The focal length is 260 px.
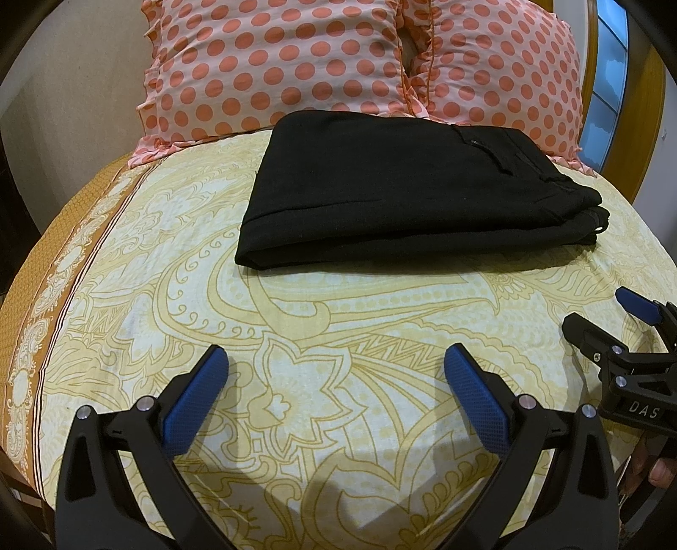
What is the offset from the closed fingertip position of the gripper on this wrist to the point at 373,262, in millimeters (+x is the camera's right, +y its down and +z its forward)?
(21, -43, 20)

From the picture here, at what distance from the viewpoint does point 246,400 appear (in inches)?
3.92

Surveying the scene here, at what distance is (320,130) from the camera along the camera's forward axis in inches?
9.18

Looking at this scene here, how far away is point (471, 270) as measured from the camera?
14.6cm

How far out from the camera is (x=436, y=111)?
13.85 inches

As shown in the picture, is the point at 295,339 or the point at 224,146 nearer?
the point at 295,339

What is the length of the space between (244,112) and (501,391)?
414 mm

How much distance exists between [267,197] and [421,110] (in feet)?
1.03

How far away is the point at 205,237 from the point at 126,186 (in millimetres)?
237

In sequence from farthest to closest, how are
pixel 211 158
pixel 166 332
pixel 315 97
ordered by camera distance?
pixel 315 97 → pixel 211 158 → pixel 166 332

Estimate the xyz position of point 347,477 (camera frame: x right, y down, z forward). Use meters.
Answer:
(0.004, 0.078, 0.079)

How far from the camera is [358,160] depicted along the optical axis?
7.75 inches

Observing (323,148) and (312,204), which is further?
(323,148)

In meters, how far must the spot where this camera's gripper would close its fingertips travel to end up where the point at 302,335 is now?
0.02

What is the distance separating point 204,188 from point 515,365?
0.28 metres

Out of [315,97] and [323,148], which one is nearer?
[323,148]

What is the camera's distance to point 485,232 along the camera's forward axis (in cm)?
13.6

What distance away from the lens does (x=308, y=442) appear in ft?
0.29

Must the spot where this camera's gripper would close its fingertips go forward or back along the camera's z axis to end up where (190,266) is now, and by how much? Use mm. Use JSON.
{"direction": "forward", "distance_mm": 21}

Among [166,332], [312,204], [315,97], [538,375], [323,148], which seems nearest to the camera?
[538,375]

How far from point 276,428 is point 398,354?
6.3 centimetres

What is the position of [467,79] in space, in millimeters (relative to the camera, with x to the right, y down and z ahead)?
(212, -321, 294)

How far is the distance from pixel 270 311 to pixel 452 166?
18.4cm

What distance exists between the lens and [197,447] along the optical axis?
0.08 m

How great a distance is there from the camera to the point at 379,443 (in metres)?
0.09

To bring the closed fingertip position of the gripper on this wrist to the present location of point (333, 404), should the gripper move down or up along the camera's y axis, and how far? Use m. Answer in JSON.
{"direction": "down", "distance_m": 0.018}

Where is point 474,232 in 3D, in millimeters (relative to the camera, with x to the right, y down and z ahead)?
(81, -26, 137)
